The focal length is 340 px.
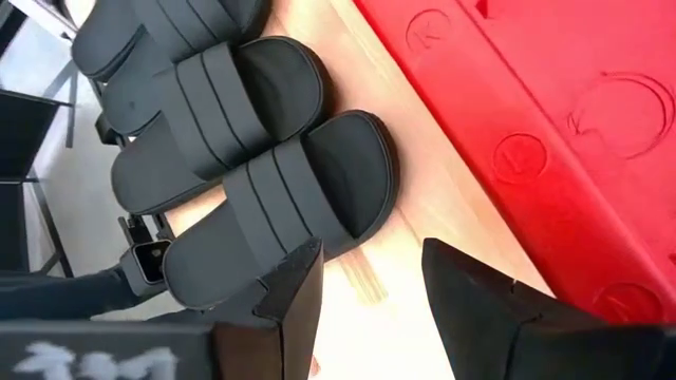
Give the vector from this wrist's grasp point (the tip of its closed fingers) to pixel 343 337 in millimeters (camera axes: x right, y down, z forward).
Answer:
(-7, 94, 156)

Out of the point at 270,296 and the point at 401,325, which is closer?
the point at 270,296

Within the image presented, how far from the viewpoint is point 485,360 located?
69mm

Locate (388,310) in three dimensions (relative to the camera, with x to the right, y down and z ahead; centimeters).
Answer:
(3.6, 8.8, 25.3)

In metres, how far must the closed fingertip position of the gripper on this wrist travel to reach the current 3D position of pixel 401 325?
0.166

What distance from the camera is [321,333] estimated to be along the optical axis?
0.271 metres

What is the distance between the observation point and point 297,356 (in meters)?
0.071

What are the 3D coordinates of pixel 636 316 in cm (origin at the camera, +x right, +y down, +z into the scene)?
(15.7, 6.5, 17.9)

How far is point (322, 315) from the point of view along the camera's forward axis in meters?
0.270

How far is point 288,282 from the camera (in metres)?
0.073

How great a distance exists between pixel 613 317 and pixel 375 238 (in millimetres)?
144

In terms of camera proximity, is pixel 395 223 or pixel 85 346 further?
pixel 395 223

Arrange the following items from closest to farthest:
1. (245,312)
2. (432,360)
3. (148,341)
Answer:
(148,341) < (245,312) < (432,360)

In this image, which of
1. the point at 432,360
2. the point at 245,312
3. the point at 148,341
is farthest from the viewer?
the point at 432,360

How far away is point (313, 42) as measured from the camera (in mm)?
263

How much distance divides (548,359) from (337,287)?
8.76 inches

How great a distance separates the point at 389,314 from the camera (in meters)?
0.253

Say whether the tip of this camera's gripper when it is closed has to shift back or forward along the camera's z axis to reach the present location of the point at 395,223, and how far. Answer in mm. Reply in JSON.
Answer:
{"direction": "forward", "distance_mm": 140}

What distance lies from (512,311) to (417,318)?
0.655ft

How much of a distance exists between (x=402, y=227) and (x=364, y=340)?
92 millimetres

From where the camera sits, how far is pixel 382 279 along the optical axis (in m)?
0.254

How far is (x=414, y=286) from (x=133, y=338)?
230 mm

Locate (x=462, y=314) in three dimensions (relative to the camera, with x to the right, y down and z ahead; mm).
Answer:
(28, 28, 78)

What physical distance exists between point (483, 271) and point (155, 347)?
67 millimetres

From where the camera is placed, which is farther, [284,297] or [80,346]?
[284,297]

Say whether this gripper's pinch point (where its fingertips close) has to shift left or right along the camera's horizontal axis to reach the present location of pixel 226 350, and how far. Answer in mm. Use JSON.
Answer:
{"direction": "left", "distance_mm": 23}

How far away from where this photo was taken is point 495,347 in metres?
0.065
